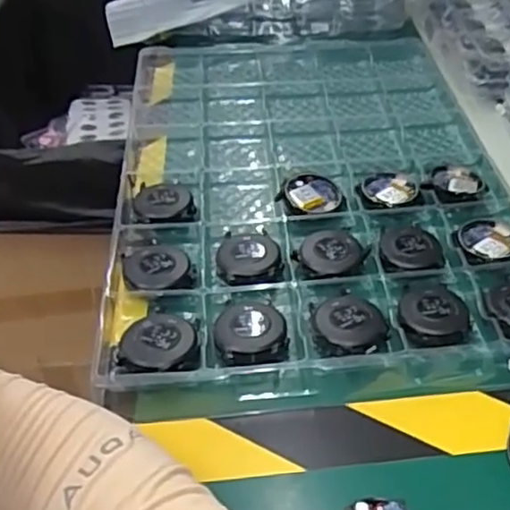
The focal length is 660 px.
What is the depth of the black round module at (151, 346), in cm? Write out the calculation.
Edge pixels: (118, 342), (198, 342)
Actual size ≈ 4.6 cm
Size in pixels = 198 − 118 = 80 px
Distance = focal length × actual size ÷ size in pixels = 660 × 4.6 ÷ 80 = 37.9 cm
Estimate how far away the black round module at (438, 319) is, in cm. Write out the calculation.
Edge pixels: (397, 316), (469, 316)
Actual size ≈ 4.5 cm
Size in pixels = 469 − 397 = 72 px
Distance = focal length × actual size ÷ size in pixels = 660 × 4.5 ÷ 72 = 41.2 cm
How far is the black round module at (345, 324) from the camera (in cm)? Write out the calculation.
Edge pixels: (312, 325), (388, 326)
Actual size ≈ 4.7 cm
Size in pixels = √((388 − 312)² + (326 − 325)²) = 76 px
Distance = focal length × actual size ÷ size in pixels = 660 × 4.7 ÷ 76 = 40.8 cm
